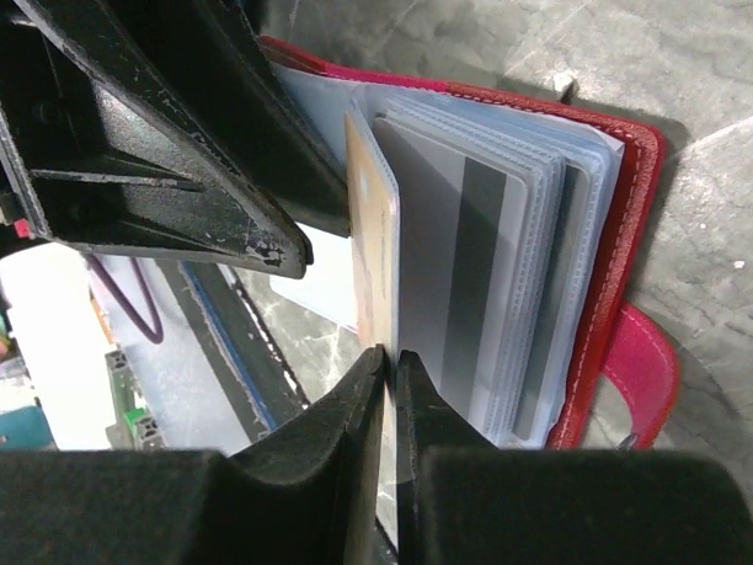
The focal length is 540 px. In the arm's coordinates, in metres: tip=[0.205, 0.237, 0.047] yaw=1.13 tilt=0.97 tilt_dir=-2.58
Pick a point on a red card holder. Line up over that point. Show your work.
Red card holder: at (624, 350)
Spot straight below the gripper: (484, 321)
Offset right in the picture: about 0.049 m
Offset up in the picture: about 0.011 m, after correcting for the viewing angle (in raw pixels, the point is below the landing spot)
Picture right, in the arm's axes = (cos(yaw), sin(yaw)) = (cos(1.13), sin(1.13)) = (0.427, 0.904)
Picture up, in the arm's axes = (-sin(yaw), cos(yaw)) = (-0.904, 0.427)
Move = offset right * picture right + offset up * picture up = 0.049 * (0.427, 0.904) + 0.011 * (-0.904, 0.427) = (0.011, 0.049) m
Goal = tip + move = (0.205, 0.237) + (0.011, 0.049) = (0.216, 0.286) m
Distance to move = sqrt(0.011^2 + 0.049^2) = 0.050 m
Lined up before moving (within 0.02 m)? 0.050 >= 0.02, so no
